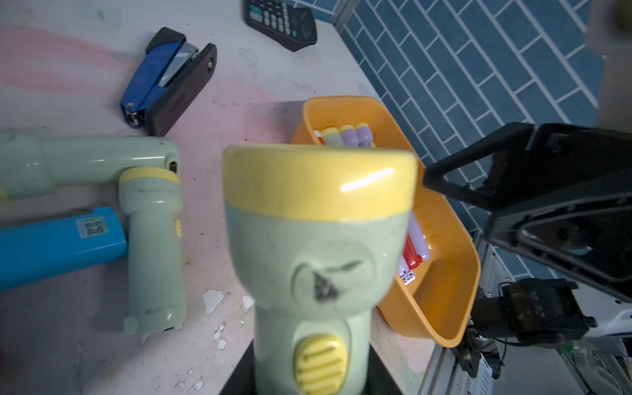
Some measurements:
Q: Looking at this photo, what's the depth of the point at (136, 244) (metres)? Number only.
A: 0.169
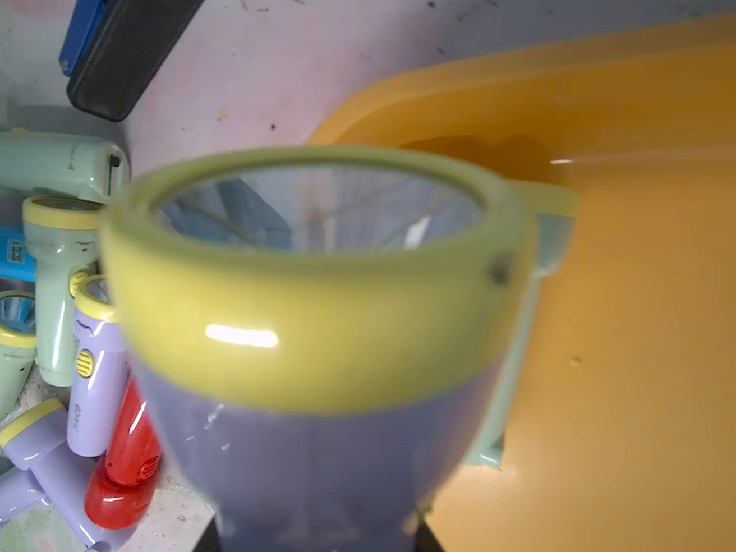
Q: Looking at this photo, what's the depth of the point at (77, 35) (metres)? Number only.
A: 0.198
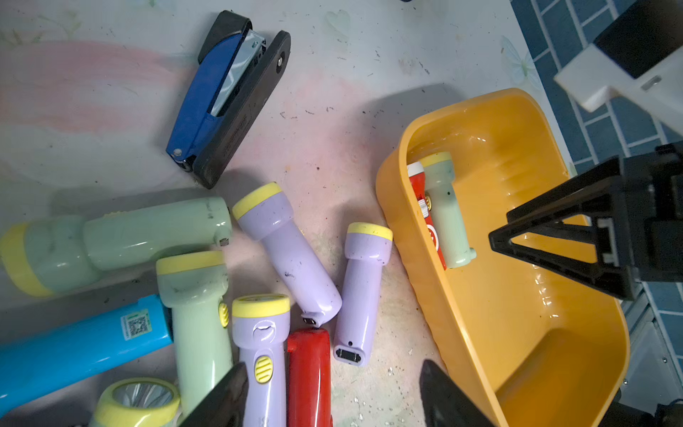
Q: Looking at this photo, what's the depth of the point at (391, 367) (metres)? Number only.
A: 0.258
